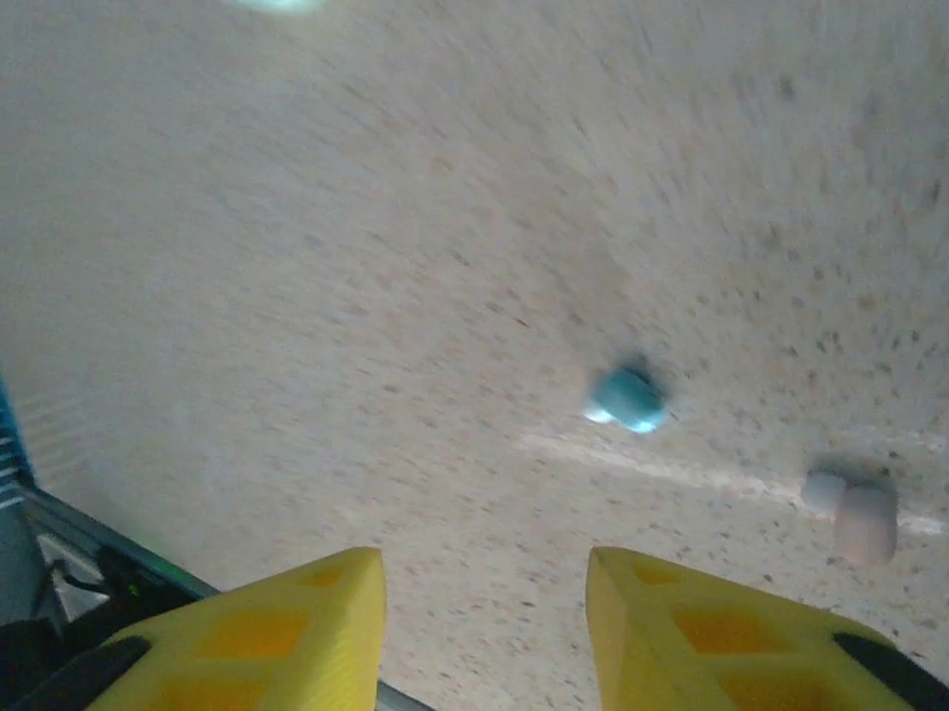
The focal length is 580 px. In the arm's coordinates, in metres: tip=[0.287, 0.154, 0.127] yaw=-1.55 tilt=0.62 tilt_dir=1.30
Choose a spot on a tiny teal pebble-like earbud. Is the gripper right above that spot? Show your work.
Tiny teal pebble-like earbud: at (626, 400)
Spot straight below the gripper: (686, 386)
Offset right in the picture ≈ -0.015 m
Offset up in the picture ≈ -0.004 m
Picture right, in the arm's axes = (cos(yaw), sin(yaw)) = (cos(-1.55), sin(-1.55)) = (0.021, -1.000)
Picture up, in the arm's axes = (-sin(yaw), cos(yaw)) = (1.000, 0.021)
Move = offset right · picture right + offset up · picture up = -0.015 · (0.021, -1.000) + (-0.004) · (1.000, 0.021) = (-0.004, 0.015) m
Target = tip + move = (0.287, 0.154) + (-0.004, 0.015) = (0.283, 0.169) m
Length of the move = √((-0.004)² + 0.015²) = 0.016 m
Lined up (within 0.02 m)? 0.016 < 0.02, so yes
